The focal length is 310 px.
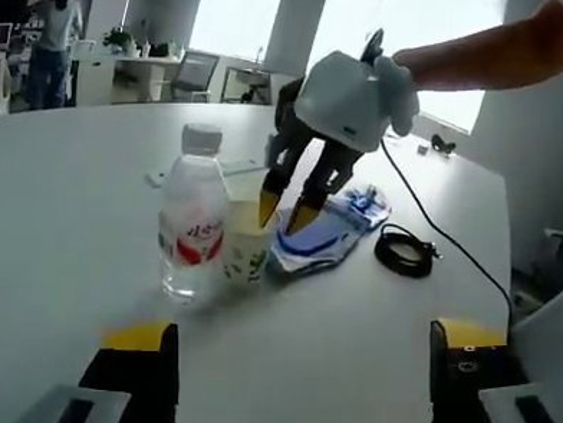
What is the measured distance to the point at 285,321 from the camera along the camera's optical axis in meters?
0.31

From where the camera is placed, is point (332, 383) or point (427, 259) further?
point (427, 259)

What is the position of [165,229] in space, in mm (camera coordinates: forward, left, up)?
(249, 101, -16)

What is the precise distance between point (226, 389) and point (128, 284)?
0.505ft

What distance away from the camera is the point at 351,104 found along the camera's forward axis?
20.0 centimetres

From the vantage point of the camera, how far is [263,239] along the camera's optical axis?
0.30 meters

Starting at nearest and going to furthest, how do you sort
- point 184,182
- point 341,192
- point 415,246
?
1. point 184,182
2. point 415,246
3. point 341,192

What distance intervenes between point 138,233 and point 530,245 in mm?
2732

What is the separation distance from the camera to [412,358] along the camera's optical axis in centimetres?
28.3

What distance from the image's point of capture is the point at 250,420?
0.20 metres

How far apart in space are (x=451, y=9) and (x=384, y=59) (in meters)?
2.72

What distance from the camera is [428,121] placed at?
2.29 metres

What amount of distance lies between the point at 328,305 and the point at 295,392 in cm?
12.8

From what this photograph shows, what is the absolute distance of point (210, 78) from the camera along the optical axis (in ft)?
8.45

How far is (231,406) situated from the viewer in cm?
20.7

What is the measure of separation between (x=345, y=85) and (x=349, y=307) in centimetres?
25.5

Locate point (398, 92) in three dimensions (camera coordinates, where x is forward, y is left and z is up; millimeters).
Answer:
(192, -83, 84)

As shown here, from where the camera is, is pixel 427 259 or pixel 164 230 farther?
pixel 427 259

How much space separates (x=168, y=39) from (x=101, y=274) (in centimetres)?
536.0

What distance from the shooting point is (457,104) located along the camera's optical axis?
83.35 inches

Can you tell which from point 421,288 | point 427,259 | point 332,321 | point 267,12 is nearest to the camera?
point 332,321

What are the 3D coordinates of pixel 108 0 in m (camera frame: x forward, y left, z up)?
(3.871, 3.306, 3.753)

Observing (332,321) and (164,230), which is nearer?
(164,230)
